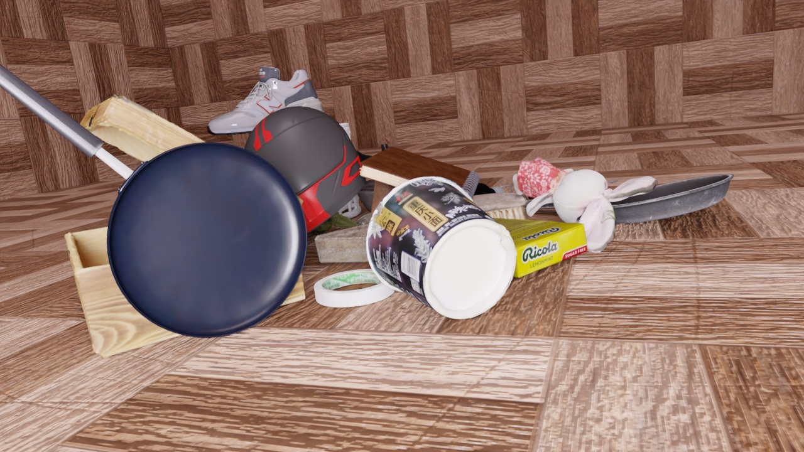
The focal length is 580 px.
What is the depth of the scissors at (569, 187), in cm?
102.7
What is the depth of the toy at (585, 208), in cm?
81.7
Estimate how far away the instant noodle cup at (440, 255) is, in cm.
59.8
